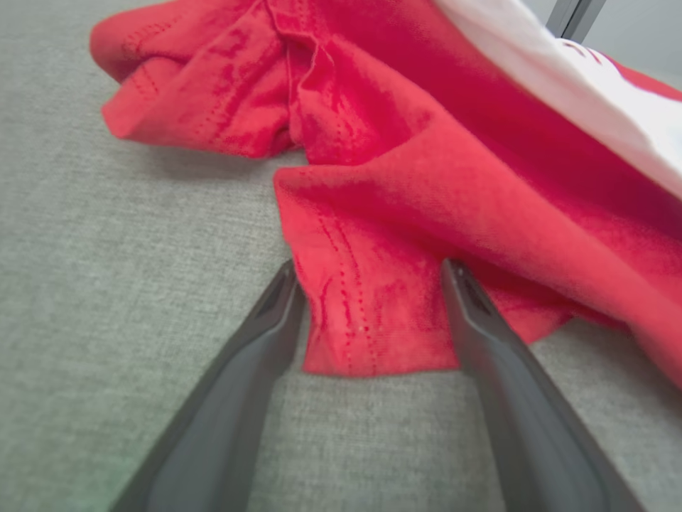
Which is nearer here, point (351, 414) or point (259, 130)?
point (351, 414)

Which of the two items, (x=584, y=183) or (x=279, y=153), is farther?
(x=279, y=153)

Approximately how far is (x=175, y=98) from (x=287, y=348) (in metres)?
0.07

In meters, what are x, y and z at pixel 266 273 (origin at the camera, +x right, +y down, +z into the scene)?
(-0.021, 0.005, 0.103)

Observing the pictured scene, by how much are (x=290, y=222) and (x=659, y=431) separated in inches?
4.49

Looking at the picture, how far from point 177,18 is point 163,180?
0.05 m

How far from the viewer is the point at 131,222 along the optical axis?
0.11 meters

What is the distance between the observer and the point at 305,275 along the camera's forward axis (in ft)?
0.31

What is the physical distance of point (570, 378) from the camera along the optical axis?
8.5 centimetres

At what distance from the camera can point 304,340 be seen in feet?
0.30

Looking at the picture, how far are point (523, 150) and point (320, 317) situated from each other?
3.22 inches

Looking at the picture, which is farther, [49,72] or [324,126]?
[49,72]

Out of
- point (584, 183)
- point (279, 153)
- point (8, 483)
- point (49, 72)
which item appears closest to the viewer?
point (8, 483)

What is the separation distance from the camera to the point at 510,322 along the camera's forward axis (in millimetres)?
90

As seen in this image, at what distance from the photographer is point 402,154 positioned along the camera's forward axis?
0.09 meters

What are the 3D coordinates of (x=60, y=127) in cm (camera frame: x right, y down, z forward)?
(-10.6, -4.9, 13.8)

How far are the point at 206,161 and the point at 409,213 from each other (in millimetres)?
78

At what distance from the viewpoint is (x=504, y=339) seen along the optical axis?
70 millimetres

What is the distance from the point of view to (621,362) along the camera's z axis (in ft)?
0.28

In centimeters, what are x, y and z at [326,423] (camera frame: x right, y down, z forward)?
(-0.3, 3.8, 8.1)

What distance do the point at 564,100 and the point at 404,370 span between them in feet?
0.27

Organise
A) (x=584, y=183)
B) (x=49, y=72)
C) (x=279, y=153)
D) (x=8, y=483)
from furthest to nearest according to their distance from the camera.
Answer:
(x=49, y=72), (x=279, y=153), (x=584, y=183), (x=8, y=483)

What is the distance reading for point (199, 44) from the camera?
0.11 meters
